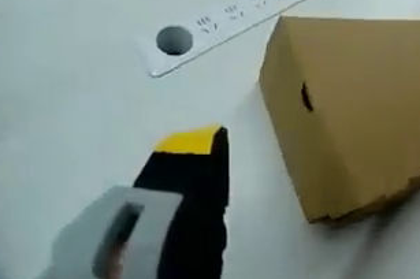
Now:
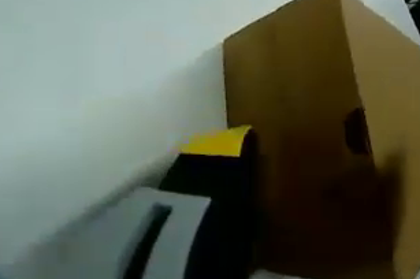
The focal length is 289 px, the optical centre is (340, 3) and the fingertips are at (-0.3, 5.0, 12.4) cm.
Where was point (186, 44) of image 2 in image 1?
[230, 93]
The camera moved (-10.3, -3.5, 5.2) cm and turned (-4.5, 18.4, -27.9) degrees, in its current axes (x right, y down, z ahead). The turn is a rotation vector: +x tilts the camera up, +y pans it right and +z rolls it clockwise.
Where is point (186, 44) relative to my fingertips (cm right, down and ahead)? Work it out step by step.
In image 1: (230, 93)
Lens distortion: large, but it mostly cancels out here
Without the rotation = (230, 93) rotated by (4.5, -18.4, 27.9) degrees = (77, -13)
Disparity in x = 77 - 186 = -109 px
Pixels from centre = 77 - 340 = -263 px
Depth = (focal length * move right - pixels from centre * move ahead) / disparity = (289 * (-10.3) - (-263) * 5.2) / (-109) = (-2976.7 - (-1367.6)) / (-109) = -1609.1 / (-109) = 14.8 cm
Right of the camera ~ -8.8 cm
Down from the camera ~ 2.3 cm
Offset = (right, down, depth) - fingertips = (-8.8, 2.3, 14.8) - (-0.3, 5.0, 12.4) = (-8.5, -2.7, 2.4) cm
Between the fingers? no
